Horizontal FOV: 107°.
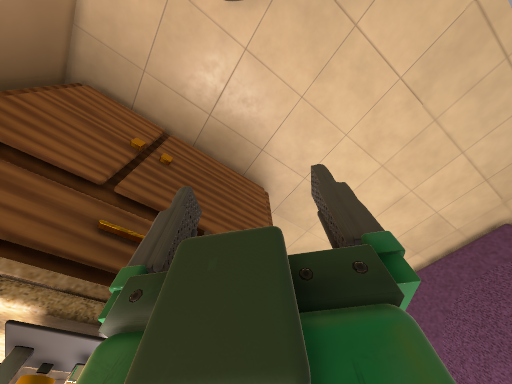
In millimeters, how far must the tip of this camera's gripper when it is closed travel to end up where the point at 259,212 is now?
770

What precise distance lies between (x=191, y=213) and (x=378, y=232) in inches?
4.72

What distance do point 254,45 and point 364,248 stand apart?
1000 millimetres

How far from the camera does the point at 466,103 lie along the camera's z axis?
0.983 metres

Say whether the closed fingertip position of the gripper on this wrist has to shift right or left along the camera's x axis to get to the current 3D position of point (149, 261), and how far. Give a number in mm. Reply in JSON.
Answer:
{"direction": "left", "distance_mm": 50}

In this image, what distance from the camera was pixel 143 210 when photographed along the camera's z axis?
1.960 feet

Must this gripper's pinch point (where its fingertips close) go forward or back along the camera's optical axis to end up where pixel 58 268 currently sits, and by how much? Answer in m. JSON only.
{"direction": "forward", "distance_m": 0.228}

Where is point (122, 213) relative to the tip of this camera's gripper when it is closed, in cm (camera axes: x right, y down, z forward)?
(-34.9, 5.8, 34.8)

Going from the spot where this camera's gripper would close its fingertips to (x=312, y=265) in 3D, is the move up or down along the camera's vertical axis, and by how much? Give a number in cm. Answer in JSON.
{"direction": "down", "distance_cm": 2.7}

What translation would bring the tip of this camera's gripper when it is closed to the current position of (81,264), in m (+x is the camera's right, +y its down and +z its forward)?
(-0.371, 0.157, 0.254)

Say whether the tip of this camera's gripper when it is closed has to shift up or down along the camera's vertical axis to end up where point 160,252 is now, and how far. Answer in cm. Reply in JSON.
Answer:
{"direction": "down", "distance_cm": 3.3}

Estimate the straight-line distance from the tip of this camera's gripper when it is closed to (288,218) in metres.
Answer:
1.262

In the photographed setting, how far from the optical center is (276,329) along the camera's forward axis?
3.4 cm

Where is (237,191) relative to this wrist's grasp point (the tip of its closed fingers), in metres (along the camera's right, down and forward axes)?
(-0.088, -0.001, 0.781)

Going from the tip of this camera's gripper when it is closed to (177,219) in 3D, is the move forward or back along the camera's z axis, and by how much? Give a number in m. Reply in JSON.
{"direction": "back", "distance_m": 0.037}

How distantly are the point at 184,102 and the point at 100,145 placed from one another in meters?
0.454

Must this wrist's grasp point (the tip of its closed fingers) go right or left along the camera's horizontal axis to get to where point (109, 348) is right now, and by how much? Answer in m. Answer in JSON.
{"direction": "left", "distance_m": 0.040}

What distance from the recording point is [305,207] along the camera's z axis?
4.366 ft

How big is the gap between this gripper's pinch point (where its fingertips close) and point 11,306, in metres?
0.419

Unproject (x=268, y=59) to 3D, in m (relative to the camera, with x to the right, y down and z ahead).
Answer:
(0.056, -0.590, 0.856)
